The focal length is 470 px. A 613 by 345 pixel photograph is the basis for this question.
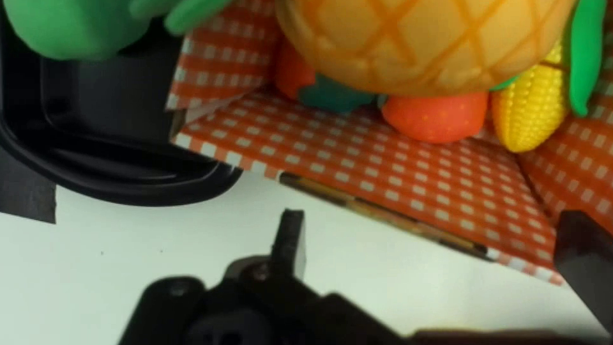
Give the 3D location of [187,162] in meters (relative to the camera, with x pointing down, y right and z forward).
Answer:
(-0.006, -0.069, 0.277)

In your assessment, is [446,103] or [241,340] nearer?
[241,340]

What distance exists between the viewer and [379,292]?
0.992 feet

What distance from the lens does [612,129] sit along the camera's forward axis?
0.608 feet

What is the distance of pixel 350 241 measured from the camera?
0.968 feet

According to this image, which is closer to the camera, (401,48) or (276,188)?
(401,48)

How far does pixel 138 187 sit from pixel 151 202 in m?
0.011

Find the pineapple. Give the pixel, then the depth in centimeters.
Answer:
[429,9], 13.5 centimeters

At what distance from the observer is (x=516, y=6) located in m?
0.135

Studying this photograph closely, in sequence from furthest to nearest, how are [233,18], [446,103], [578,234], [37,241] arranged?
[37,241] → [446,103] → [233,18] → [578,234]

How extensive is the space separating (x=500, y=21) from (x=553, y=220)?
0.102 metres

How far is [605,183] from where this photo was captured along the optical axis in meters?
0.178

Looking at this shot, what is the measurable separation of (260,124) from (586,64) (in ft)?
0.483

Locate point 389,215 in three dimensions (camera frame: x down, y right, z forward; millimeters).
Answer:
(16, 31, 169)

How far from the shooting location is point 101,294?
338 mm

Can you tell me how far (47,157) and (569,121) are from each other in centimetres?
28.1

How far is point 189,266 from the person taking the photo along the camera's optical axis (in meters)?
0.318

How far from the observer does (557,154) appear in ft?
0.705
